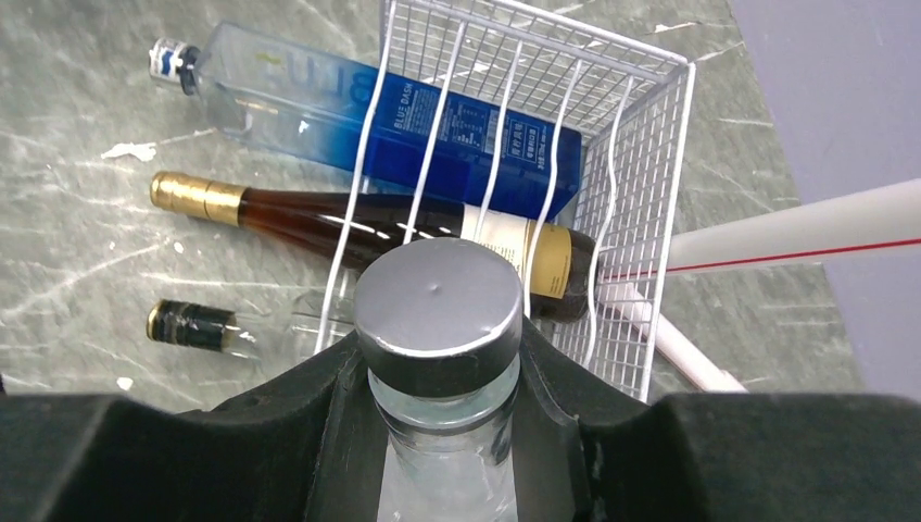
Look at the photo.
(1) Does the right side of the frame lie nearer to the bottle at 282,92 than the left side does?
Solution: no
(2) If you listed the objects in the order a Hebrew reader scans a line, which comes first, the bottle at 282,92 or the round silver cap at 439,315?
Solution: the round silver cap
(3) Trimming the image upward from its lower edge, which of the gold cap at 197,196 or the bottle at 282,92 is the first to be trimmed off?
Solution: the gold cap
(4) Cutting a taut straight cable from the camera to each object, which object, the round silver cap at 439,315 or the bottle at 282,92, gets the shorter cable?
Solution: the round silver cap
